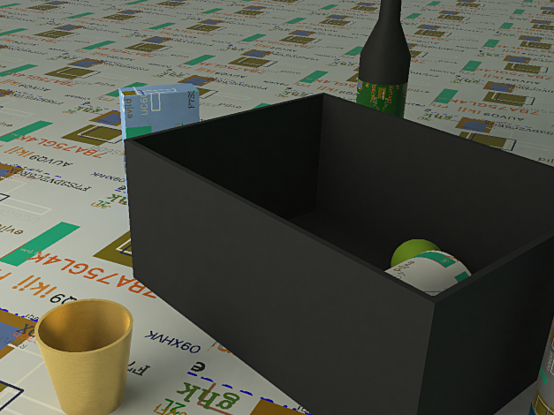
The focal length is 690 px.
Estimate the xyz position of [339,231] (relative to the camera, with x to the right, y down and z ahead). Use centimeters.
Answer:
(8.3, 3.2, 91.6)

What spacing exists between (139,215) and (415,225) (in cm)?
33.4

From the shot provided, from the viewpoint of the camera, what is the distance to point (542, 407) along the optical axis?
54.6 cm

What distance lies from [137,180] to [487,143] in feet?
2.473

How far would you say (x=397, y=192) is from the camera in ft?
2.799

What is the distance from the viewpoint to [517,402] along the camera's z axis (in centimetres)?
62.9

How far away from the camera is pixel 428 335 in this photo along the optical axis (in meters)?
0.474

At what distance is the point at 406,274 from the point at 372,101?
1.491ft

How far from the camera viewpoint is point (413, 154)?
81.9 cm

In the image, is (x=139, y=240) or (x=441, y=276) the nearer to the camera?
(x=441, y=276)

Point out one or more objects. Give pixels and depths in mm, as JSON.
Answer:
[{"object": "cup", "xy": [91, 372], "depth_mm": 556}]

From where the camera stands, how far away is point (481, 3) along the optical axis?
2.718 m

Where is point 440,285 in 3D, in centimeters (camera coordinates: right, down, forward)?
(15.3, 7.3, 64.5)

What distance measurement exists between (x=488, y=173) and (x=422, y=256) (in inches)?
5.32

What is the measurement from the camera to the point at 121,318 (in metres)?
0.606

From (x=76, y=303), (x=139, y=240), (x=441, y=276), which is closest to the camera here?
(x=76, y=303)

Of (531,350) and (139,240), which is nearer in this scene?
(531,350)

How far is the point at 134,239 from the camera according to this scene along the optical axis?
2.527 ft
